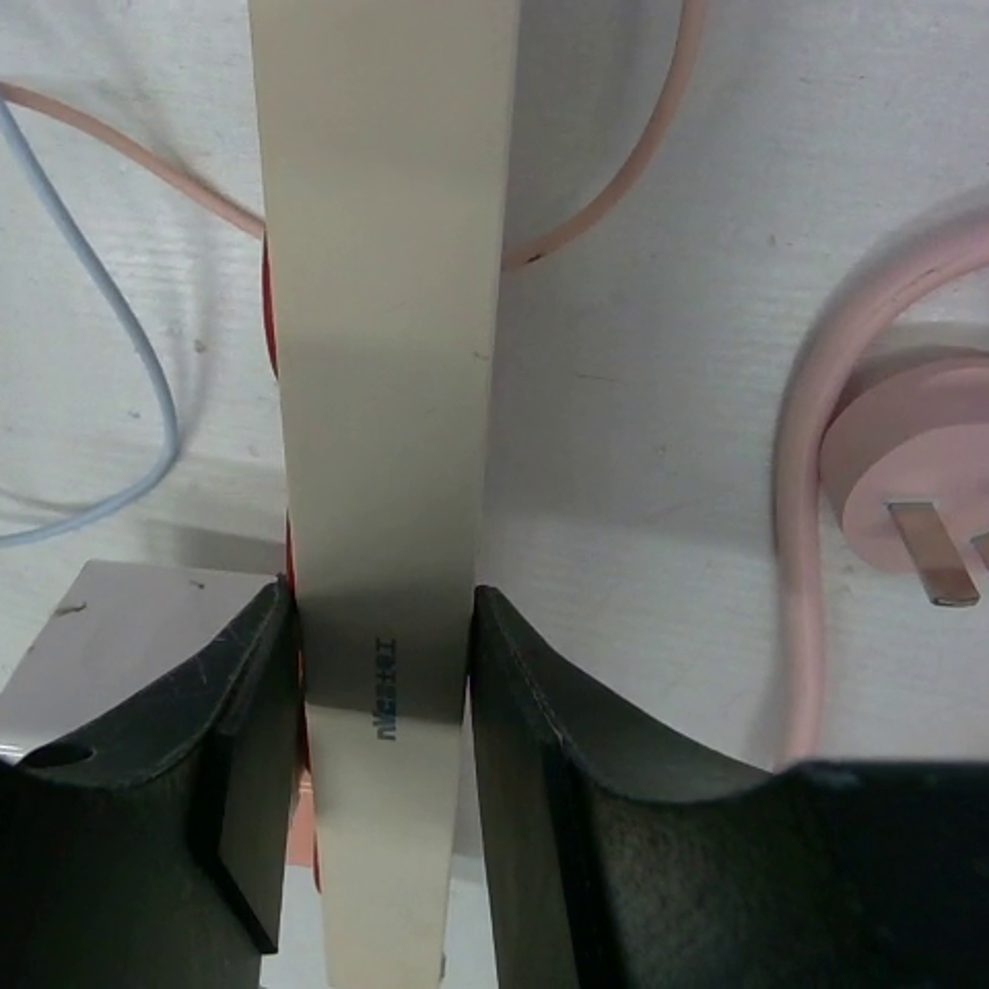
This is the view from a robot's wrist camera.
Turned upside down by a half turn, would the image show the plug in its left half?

yes

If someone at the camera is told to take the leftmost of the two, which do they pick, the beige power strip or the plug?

the beige power strip

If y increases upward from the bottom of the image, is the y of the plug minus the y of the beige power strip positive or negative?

negative

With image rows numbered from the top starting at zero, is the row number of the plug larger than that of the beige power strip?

yes

